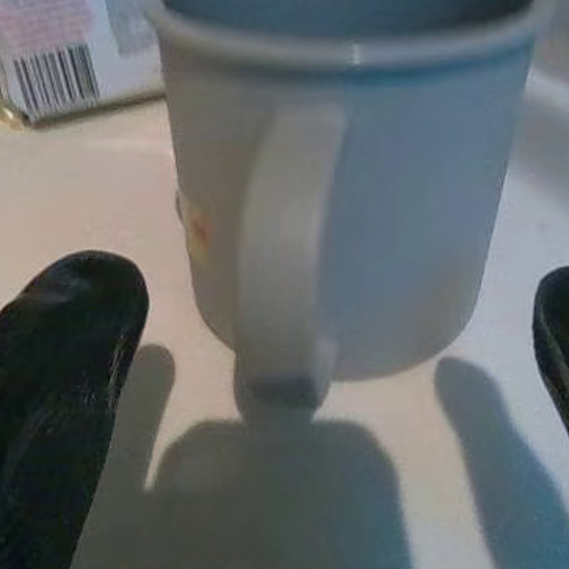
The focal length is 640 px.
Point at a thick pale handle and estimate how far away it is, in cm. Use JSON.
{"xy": [286, 348], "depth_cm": 9.0}
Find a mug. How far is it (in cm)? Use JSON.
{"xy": [344, 82], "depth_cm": 9.9}
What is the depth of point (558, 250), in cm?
17.8
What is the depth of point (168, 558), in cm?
11.0
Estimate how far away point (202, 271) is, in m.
0.14
